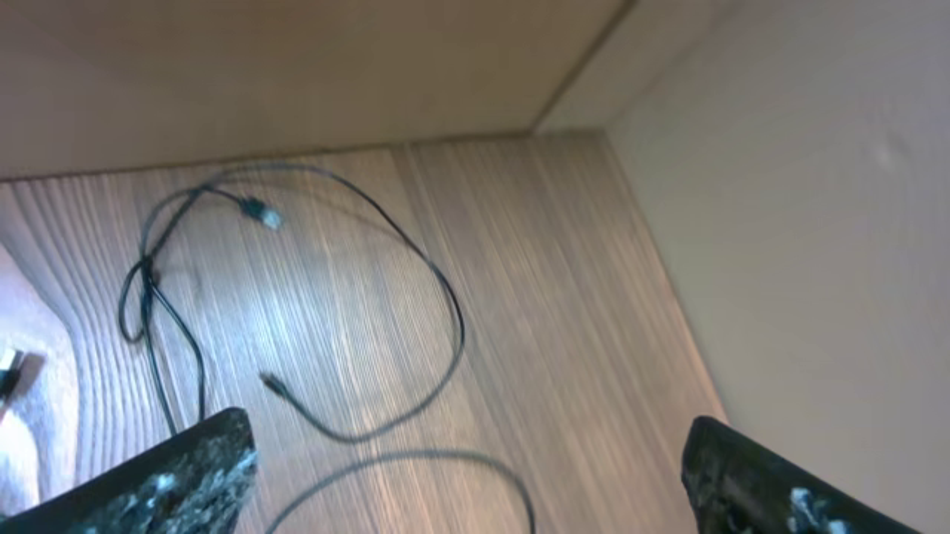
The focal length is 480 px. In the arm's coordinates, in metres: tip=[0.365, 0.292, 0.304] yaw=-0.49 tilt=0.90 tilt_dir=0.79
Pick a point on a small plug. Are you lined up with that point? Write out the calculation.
Small plug: pixel (256, 208)
Going straight down, the gripper lands at: (329, 459)
Gap right in the picture ≈ -0.088 m
Gap up in the picture ≈ 0.200 m
Picture right, in the arm's axes = (cos(yaw), sin(yaw)) = (cos(-0.49), sin(-0.49)) = (0.882, -0.471)
Picture up, in the arm's axes = (-sin(yaw), cos(yaw)) = (0.471, 0.882)
Move = gap right * picture right + gap up * picture up = -0.088 * (0.882, -0.471) + 0.200 * (0.471, 0.882) = (0.017, 0.218) m
Target = tip + move = (0.365, 0.292) + (0.017, 0.218) = (0.382, 0.510) m
Length of the move = sqrt(0.017^2 + 0.218^2) = 0.219 m
Lined up (within 0.02 m)? 0.219 >= 0.02, so no
